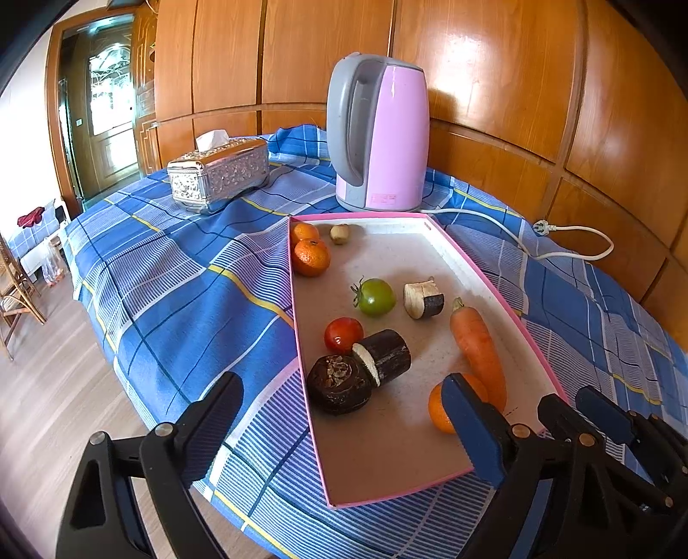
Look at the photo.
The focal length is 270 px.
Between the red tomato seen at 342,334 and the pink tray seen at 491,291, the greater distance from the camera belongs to the pink tray.
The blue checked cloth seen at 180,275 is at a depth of 262 mm.
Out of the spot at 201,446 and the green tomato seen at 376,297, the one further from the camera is the green tomato seen at 376,297.
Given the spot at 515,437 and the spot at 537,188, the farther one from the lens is the spot at 537,188.
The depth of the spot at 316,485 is 129 mm.
